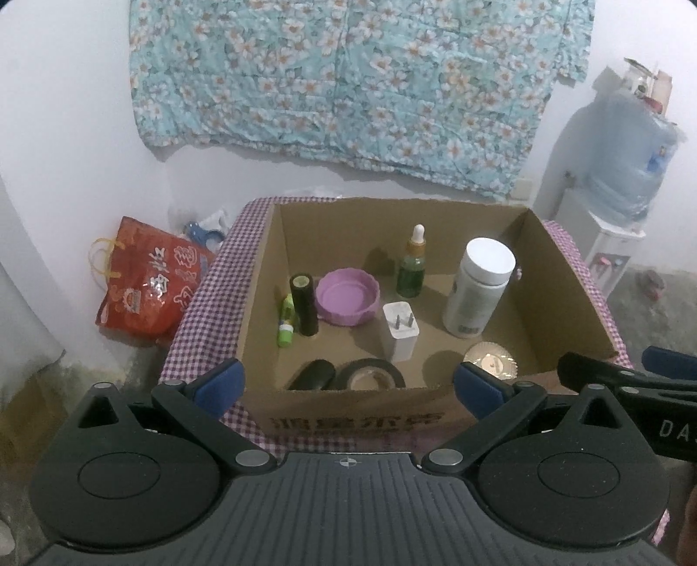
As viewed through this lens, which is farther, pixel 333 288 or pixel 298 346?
pixel 333 288

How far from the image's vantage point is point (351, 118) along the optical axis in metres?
0.830

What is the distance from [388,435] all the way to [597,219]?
96.1 centimetres

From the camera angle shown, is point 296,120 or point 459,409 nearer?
point 459,409

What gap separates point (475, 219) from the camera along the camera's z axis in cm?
36.0

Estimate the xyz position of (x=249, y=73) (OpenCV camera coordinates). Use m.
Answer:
(-0.273, -0.584, 0.724)

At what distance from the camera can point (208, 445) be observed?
2.43 inches

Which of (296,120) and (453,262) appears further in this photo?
(296,120)

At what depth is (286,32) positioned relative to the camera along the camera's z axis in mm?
641

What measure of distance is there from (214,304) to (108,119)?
2.406 ft

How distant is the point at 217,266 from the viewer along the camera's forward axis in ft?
1.398

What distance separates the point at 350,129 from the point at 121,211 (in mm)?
705

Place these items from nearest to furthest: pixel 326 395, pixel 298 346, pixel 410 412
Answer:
1. pixel 326 395
2. pixel 410 412
3. pixel 298 346

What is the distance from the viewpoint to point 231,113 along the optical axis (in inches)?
32.11

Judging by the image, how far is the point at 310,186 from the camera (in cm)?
102.5

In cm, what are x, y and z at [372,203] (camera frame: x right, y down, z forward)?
(2.5, -9.0, 34.4)

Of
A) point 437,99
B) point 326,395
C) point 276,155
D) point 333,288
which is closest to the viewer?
point 326,395

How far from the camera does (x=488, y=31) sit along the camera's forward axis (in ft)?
1.998

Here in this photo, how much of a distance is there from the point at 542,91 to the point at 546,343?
2.693 ft

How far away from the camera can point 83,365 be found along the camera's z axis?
0.785 meters

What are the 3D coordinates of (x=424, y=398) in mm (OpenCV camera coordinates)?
(51, 76, 210)

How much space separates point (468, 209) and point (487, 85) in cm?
65.4

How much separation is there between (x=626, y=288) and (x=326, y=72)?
4.775 ft
